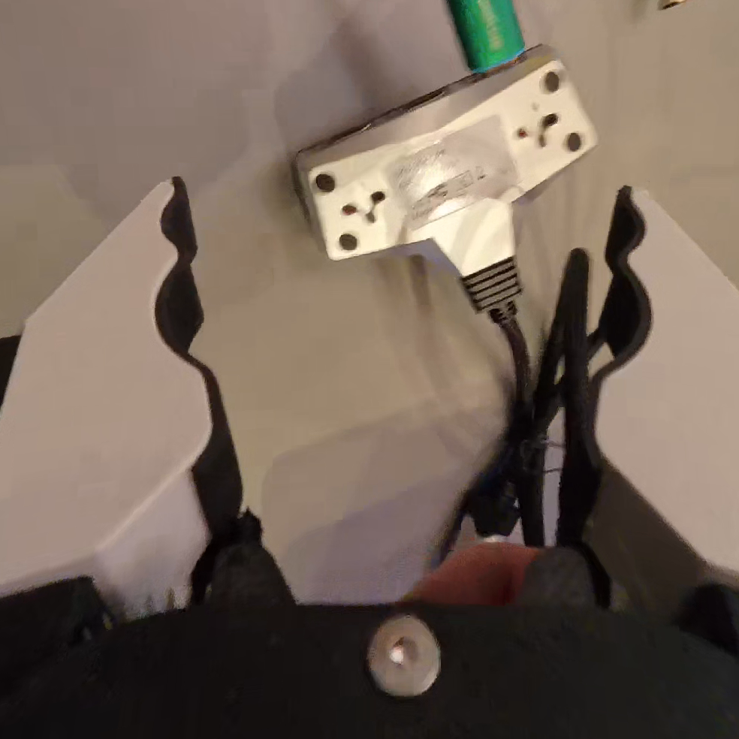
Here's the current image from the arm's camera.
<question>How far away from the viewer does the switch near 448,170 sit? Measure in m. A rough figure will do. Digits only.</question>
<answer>0.18</answer>
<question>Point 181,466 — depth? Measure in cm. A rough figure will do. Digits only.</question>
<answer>7</answer>
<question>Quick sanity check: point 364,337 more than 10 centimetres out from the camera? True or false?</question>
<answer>True</answer>
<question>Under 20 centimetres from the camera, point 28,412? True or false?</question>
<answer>True</answer>
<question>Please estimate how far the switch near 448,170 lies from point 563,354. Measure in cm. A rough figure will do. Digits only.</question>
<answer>11</answer>
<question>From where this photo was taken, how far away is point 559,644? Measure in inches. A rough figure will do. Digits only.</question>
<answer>2</answer>
